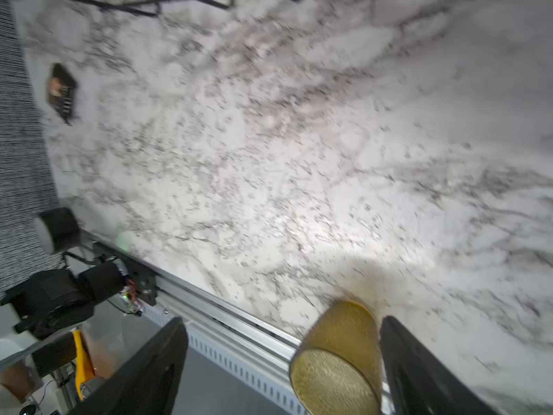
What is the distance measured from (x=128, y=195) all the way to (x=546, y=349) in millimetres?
536

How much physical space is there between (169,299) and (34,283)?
198 millimetres

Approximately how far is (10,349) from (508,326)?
62.0cm

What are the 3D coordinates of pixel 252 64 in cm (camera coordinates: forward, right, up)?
(23.6, -2.5, 13.7)

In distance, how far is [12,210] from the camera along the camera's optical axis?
575mm

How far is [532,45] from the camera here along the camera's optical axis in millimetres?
137

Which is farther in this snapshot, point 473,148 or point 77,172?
point 77,172

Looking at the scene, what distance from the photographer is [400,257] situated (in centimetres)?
20.9

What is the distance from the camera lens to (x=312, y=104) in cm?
21.5

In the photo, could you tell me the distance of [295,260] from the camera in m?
0.268

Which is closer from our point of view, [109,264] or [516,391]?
[516,391]

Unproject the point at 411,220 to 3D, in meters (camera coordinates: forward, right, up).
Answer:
(0.197, 0.117, -0.010)

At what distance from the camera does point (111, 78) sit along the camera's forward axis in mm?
356

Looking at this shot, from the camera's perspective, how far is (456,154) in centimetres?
17.0

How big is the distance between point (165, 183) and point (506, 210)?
0.386 meters

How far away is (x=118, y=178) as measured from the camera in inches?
16.36

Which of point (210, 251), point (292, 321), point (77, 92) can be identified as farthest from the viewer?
point (77, 92)
